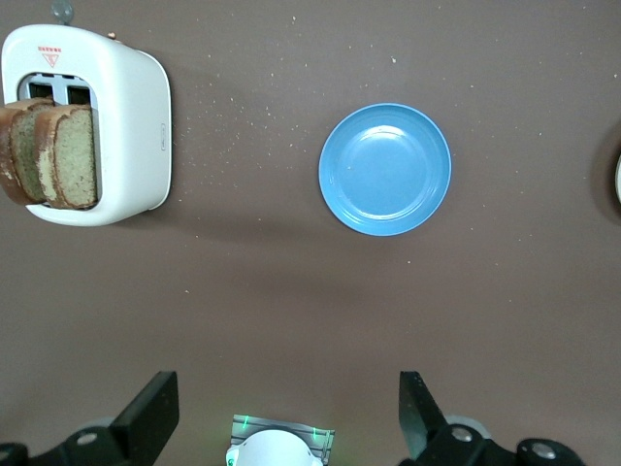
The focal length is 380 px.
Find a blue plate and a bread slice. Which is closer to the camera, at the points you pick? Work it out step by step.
Blue plate: at (384, 162), depth ≈ 57.5 cm
Bread slice: at (63, 128), depth ≈ 37.1 cm
Comparison: 37.1 < 57.5
Closer to the camera: bread slice
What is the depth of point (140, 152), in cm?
47.2
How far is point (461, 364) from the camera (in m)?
0.68
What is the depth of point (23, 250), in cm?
63.1
